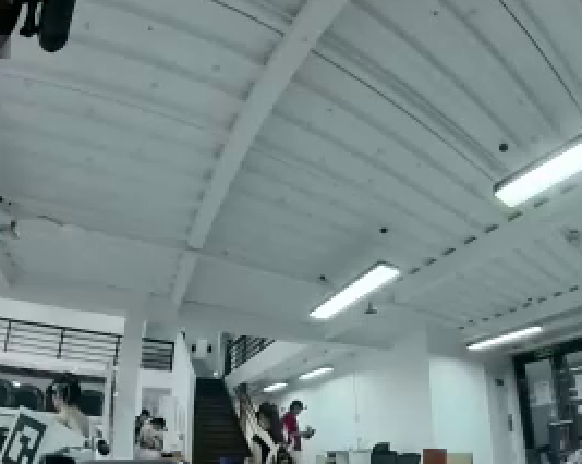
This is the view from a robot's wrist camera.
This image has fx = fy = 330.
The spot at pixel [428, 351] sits 4.24 meters from the camera.
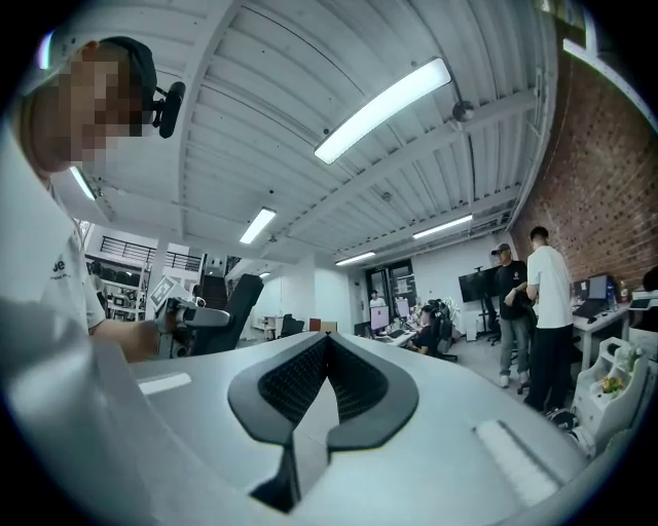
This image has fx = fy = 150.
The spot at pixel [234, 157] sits 1.50 meters from the camera.
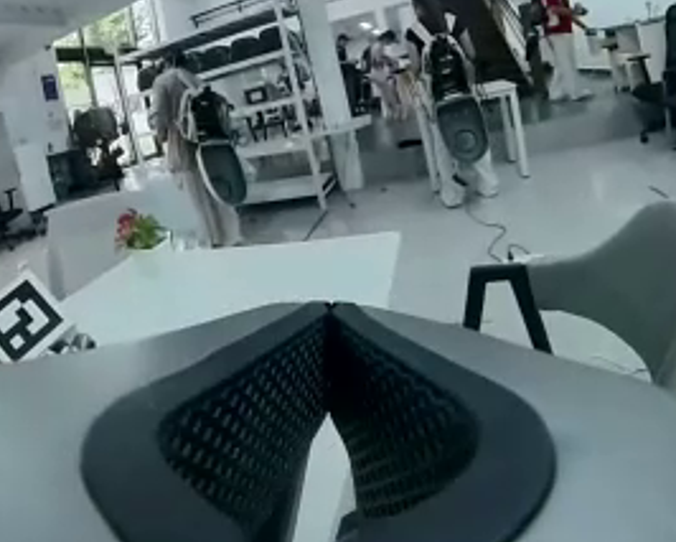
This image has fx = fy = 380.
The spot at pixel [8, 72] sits 4.19 meters from the camera.
